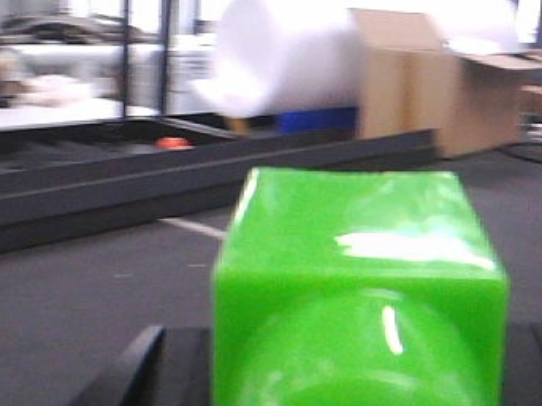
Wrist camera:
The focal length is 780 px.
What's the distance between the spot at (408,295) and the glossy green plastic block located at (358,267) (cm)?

0.7 cm

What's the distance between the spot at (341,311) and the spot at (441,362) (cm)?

1.3 cm

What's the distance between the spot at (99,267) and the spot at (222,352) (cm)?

100.4 cm

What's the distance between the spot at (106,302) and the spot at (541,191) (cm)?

93.2 cm

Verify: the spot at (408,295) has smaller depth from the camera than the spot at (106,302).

yes

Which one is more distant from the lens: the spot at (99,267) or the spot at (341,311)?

the spot at (99,267)

